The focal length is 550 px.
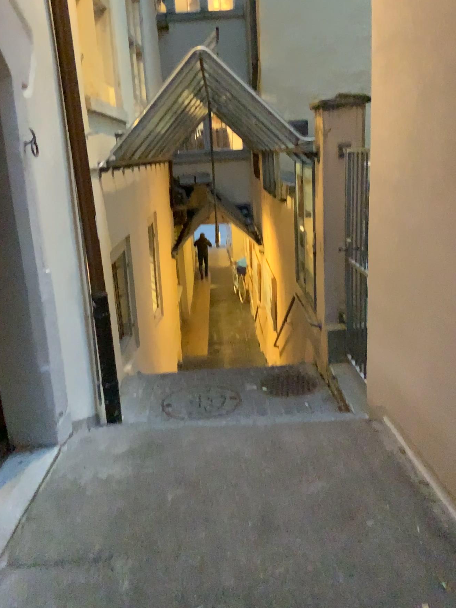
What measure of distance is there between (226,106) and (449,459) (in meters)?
3.44

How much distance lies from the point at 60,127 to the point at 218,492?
88.6 inches

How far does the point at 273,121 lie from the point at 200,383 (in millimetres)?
2356

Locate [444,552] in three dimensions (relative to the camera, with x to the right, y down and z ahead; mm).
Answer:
(754, 866, 1934)

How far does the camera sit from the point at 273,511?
2.20 meters

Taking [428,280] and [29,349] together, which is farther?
[29,349]

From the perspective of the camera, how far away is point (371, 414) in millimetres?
3224

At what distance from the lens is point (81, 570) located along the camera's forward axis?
190 cm

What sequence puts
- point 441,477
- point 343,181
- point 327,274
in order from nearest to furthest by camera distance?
point 441,477 < point 343,181 < point 327,274

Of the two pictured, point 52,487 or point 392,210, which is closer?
point 52,487

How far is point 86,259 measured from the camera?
3.65 meters

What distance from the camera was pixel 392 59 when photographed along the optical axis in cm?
247

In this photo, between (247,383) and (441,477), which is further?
(247,383)

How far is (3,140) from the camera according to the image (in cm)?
245

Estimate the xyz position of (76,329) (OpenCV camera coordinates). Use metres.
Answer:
(-0.98, 0.16, 3.55)

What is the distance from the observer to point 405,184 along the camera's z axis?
245cm

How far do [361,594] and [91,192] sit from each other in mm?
2793

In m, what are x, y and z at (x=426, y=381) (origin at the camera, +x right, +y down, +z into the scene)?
(0.83, 0.32, 2.30)

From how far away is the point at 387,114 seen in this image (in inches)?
101

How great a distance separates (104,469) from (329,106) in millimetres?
3088

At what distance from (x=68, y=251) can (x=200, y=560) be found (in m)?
2.16

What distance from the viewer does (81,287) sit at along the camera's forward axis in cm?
364

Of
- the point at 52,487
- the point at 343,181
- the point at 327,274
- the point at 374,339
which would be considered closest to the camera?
the point at 52,487
